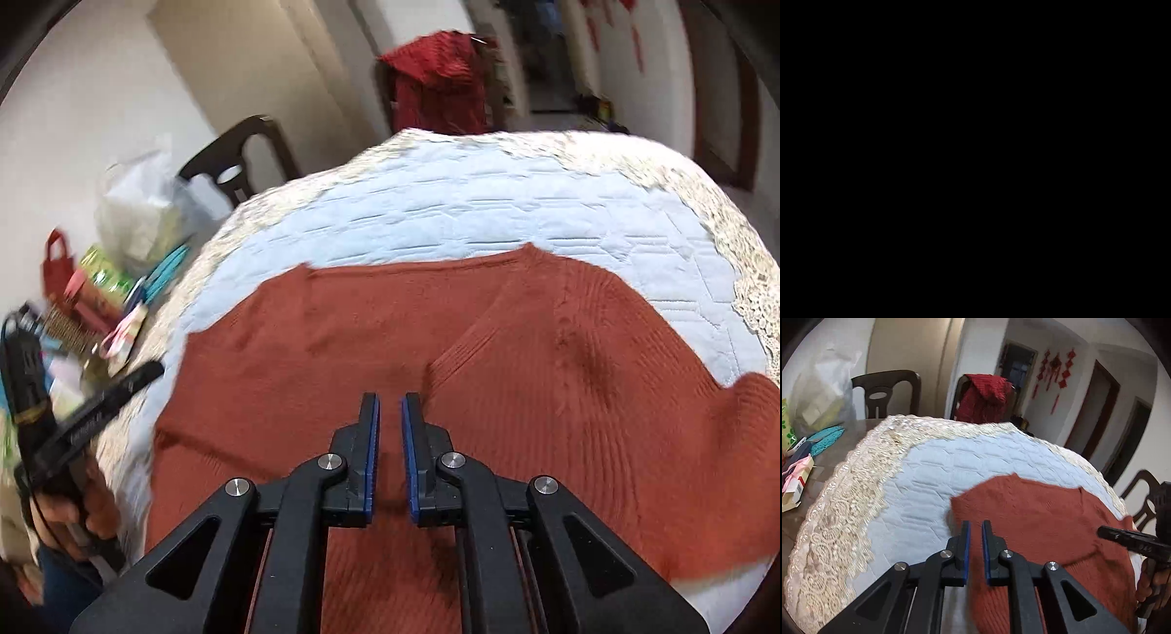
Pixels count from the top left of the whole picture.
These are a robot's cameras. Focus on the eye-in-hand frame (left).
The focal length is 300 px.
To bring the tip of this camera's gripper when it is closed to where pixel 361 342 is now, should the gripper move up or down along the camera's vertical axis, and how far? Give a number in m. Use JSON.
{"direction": "up", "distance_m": 0.028}

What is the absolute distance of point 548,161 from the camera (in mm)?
238

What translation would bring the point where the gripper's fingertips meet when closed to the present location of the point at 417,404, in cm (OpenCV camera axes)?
(1.0, -0.8, -2.1)

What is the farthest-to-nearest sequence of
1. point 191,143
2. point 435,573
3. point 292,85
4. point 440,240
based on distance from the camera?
point 191,143, point 292,85, point 440,240, point 435,573

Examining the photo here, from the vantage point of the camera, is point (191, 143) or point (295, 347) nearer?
point (295, 347)

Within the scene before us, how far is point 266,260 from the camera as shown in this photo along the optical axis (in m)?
0.309

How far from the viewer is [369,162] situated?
36.1cm

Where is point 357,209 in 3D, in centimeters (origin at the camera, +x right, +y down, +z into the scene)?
(-3.0, -12.3, 29.6)

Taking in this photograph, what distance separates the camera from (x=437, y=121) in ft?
2.316

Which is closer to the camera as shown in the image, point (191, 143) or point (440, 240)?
point (440, 240)

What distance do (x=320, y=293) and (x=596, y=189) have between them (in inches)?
9.86

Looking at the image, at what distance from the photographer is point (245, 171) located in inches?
25.51

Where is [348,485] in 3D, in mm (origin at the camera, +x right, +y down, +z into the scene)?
(-10, 42, 71)

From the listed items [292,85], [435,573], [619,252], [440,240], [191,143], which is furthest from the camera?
[191,143]

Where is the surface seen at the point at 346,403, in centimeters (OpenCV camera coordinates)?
(-2.2, 4.1, 15.7)

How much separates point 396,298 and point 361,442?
115 millimetres

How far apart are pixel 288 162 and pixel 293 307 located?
57.9cm

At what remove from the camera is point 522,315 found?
0.476 ft

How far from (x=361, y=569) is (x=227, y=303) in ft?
0.920

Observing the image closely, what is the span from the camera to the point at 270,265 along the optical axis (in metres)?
0.298

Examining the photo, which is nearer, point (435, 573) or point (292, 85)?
point (435, 573)

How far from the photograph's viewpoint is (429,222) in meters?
0.236

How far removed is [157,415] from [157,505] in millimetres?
109

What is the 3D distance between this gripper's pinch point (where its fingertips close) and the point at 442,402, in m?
0.026

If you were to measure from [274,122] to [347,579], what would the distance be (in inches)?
31.28

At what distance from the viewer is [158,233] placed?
1.906ft

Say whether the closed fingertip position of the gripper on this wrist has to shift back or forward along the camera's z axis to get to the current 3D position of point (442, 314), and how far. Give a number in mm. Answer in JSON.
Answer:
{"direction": "forward", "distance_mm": 39}
